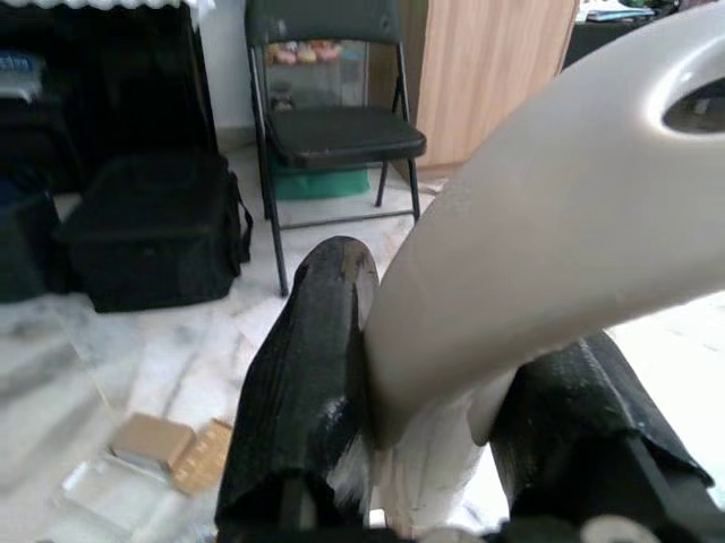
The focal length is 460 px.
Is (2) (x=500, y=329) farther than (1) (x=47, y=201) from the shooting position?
No

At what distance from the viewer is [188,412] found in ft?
2.98

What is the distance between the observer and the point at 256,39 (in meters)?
1.10

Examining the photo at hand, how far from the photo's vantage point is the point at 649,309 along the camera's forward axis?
0.06 metres

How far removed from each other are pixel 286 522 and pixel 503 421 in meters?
0.03

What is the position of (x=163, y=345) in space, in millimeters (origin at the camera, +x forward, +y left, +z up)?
(1038, 459, -183)

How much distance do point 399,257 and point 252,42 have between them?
1200 mm

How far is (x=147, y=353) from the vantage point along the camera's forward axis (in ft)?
3.34

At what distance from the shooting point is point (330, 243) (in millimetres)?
93

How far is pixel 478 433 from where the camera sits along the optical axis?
0.232 ft

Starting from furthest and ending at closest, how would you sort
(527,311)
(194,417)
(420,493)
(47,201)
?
(47,201)
(194,417)
(420,493)
(527,311)

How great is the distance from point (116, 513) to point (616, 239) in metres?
0.94

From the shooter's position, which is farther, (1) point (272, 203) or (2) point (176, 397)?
(1) point (272, 203)

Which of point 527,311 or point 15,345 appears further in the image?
point 15,345

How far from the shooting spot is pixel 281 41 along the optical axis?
1133mm

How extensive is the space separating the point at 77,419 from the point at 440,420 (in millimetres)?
1044

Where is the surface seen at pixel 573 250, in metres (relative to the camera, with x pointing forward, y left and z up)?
(0.061, -0.029, 0.002)

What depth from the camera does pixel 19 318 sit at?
1.08 m

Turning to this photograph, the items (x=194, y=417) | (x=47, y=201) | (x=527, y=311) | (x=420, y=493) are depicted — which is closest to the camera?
(x=527, y=311)

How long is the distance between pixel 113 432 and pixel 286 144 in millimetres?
691

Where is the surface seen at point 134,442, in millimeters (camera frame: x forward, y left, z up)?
(817, 416, -322)

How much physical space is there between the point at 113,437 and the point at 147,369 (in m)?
0.16

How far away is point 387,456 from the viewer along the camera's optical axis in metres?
0.07
